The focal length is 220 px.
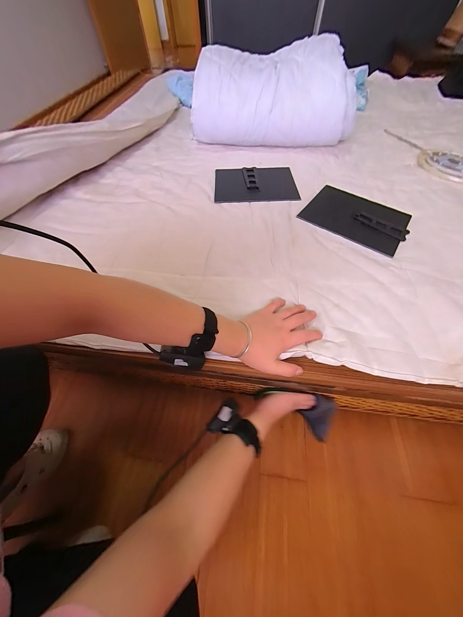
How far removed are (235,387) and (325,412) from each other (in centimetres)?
19.9

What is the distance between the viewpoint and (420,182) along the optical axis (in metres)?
0.648

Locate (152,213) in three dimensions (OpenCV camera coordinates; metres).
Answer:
(-0.219, -0.262, 0.595)

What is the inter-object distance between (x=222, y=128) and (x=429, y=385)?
902 millimetres

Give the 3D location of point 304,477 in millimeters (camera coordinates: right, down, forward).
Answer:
(192, 449, 571)

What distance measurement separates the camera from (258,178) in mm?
712

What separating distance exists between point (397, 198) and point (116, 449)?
1093 mm

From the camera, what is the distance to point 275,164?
734 mm

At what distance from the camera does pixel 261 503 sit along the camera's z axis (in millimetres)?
554

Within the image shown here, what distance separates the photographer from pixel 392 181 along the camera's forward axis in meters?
0.660

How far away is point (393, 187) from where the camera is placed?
642 millimetres

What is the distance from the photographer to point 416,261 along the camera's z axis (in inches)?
18.67

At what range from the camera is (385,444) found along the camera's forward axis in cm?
61.5

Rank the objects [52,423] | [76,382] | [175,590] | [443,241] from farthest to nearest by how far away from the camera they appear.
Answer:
[76,382], [52,423], [443,241], [175,590]

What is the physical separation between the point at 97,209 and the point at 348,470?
1.019 meters

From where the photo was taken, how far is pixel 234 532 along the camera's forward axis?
1.782 ft

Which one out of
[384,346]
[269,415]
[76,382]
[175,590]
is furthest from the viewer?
[76,382]

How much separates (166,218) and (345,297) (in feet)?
1.601

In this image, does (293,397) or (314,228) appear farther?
(314,228)

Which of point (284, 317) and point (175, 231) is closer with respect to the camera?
point (284, 317)

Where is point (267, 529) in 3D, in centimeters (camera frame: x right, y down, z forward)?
(9.0, 55.0, 53.5)

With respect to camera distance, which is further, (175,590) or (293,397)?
(293,397)

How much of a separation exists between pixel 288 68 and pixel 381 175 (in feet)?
1.453
